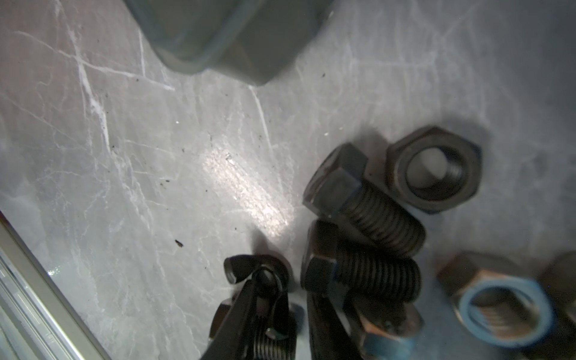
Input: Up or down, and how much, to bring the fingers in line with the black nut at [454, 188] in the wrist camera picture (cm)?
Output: up by 5.6 cm
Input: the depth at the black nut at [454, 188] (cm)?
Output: ~6.2 cm
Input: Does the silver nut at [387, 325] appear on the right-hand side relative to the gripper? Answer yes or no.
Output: yes
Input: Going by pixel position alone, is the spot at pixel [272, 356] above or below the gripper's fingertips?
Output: below
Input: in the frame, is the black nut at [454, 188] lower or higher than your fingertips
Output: higher
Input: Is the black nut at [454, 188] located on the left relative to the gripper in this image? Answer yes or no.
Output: no
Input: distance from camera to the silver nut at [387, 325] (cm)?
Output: ~6.8 cm
